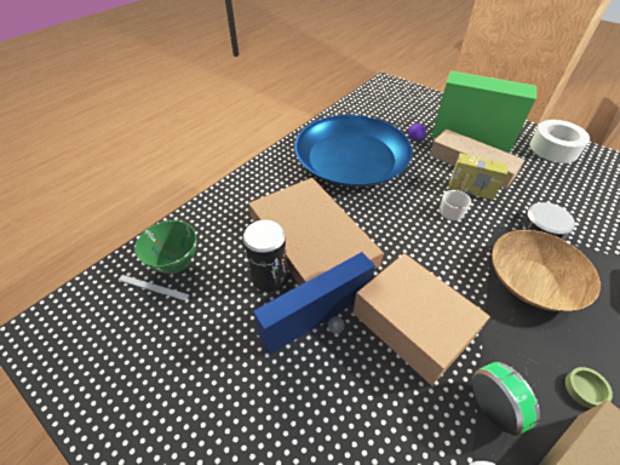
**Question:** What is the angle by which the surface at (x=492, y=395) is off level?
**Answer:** 90 degrees.

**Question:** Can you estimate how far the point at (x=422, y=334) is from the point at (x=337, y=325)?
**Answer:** 0.129 meters.

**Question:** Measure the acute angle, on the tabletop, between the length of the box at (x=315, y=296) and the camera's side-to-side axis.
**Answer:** 33 degrees.

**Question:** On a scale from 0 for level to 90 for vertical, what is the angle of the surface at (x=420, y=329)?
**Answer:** 0 degrees.

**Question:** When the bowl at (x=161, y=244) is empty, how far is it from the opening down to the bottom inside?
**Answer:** 0.052 meters.

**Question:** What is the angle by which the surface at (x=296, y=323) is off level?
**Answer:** 90 degrees.

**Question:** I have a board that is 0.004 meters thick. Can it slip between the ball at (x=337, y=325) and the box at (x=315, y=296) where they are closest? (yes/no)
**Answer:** Yes.

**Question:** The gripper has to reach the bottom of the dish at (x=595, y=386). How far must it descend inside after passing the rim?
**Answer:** 0.011 meters.

